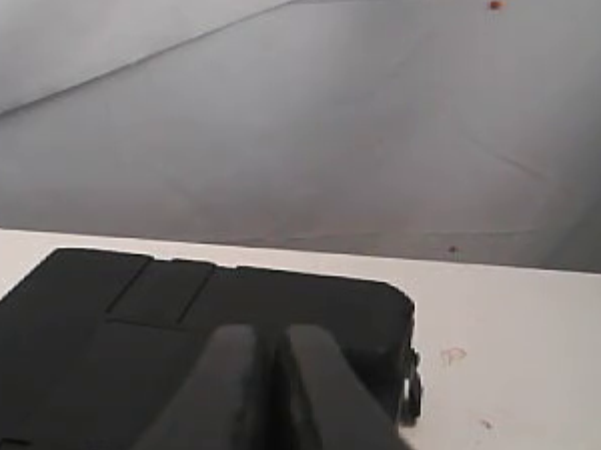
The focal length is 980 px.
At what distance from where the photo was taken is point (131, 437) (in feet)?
1.34

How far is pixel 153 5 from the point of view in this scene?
935mm

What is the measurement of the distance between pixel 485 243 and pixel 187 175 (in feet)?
1.02

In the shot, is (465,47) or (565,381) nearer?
(565,381)

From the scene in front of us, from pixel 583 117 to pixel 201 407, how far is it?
35.92 inches

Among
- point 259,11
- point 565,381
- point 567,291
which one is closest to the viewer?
point 565,381

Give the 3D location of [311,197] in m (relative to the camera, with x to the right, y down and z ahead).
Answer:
(0.011, -0.029, 1.009)

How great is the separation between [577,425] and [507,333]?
9.6cm

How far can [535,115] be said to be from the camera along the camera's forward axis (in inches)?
37.68

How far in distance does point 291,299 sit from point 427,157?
0.48m

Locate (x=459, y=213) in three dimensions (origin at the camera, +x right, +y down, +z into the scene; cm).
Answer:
(16.0, -1.3, 100.4)

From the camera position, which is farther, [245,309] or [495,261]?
[495,261]

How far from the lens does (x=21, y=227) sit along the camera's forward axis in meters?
1.05

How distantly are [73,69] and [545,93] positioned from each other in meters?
0.46

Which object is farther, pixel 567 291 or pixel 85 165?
pixel 85 165

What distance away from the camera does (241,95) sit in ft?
3.18

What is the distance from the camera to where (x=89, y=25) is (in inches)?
37.27

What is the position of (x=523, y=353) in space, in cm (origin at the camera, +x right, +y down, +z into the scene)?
(13.3, 7.6, 60.4)

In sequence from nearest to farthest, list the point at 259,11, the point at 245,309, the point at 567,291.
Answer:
1. the point at 245,309
2. the point at 567,291
3. the point at 259,11

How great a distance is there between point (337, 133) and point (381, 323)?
0.49 metres

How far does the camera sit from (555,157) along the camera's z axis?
0.97 m

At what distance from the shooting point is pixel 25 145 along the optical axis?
1005 millimetres

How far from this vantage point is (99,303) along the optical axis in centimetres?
51.6
